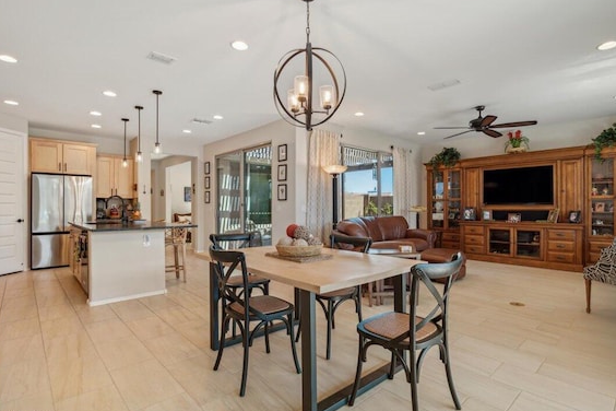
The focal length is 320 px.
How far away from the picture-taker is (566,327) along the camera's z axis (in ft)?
9.84

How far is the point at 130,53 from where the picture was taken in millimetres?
3230

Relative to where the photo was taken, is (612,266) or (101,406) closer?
(101,406)

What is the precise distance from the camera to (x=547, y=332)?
2884 millimetres

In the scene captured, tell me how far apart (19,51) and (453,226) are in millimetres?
7539

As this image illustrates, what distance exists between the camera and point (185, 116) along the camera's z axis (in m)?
5.53

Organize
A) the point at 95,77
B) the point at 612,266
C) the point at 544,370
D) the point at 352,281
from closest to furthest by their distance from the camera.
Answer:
1. the point at 352,281
2. the point at 544,370
3. the point at 612,266
4. the point at 95,77

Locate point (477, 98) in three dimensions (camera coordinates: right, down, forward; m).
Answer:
(2.45, -1.53, 4.51)

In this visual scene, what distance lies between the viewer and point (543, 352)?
2.51m

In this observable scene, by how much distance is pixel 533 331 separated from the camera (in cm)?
292

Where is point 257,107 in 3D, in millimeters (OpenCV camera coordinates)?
(-781, -1523, 5033)

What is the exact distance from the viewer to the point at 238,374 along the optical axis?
232cm

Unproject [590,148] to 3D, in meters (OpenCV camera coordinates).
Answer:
(4.85, -0.98, 5.30)

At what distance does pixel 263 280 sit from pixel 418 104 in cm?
357

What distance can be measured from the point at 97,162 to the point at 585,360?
26.8 feet

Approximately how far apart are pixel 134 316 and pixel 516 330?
3.89 m

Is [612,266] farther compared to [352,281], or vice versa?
[612,266]

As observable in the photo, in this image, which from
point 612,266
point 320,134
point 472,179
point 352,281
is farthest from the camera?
point 472,179

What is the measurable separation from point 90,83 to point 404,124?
4901 millimetres

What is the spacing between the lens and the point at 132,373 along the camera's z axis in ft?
7.73

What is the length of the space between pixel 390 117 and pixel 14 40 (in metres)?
4.83

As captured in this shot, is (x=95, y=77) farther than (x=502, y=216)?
No

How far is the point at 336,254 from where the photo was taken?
268 centimetres
